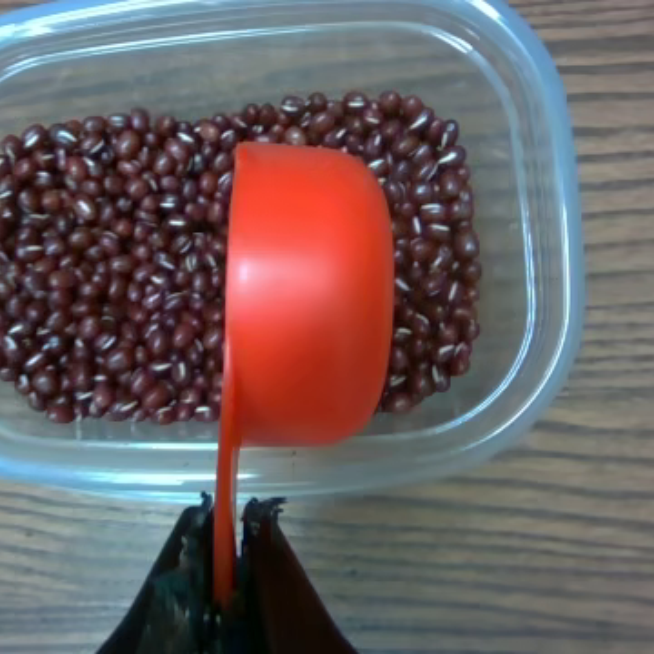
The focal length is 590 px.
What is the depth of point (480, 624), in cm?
18.4
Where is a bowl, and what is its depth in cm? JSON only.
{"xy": [188, 57], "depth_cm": 21.3}
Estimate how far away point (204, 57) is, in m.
0.21
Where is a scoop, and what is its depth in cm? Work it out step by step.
Location: (309, 242)
Edges: (225, 373), (382, 382)
Size in the image = √((382 − 225)² + (382 − 373)²) = 157 px
Actual size ≈ 2.6 cm
Depth = focal length × actual size ÷ size in the image = 590 × 2.6 ÷ 157 = 9.8 cm
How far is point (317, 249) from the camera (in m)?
0.09
